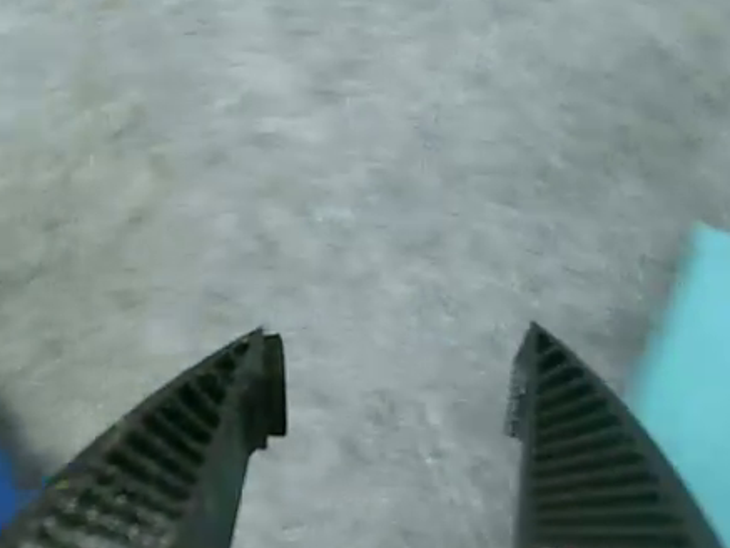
[request] For this image, determine the depth of the point at <70, 174>. (Unit: millimetres) Roughly is fine. Answer in a sentence.
[reply] The camera is 320 mm from the point at <70, 174>.
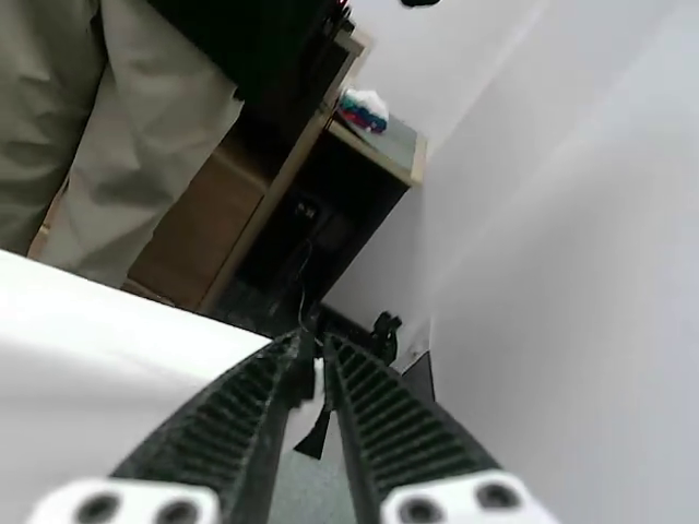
[request] For this image, determine the depth of the point at <513, 195>. (Unit: millimetres) Roughly is fine. Answer in a sentence.
[reply] The camera is 1234 mm from the point at <513, 195>.
